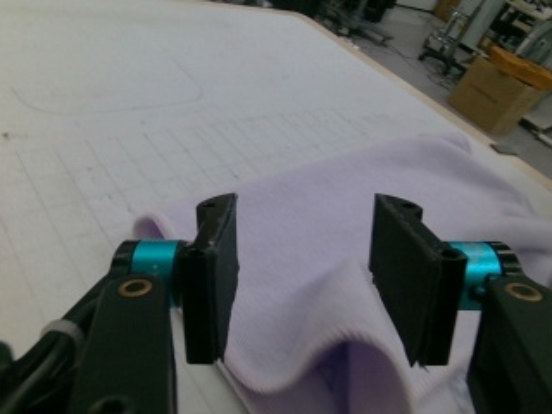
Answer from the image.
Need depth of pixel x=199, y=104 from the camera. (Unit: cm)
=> About 32 centimetres
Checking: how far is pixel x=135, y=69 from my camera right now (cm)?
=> About 32 centimetres
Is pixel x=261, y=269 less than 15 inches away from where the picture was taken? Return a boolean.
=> True
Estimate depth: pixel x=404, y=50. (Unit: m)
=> About 3.38 metres
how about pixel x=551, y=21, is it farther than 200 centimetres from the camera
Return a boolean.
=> True
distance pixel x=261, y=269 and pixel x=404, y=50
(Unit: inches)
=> About 145 inches
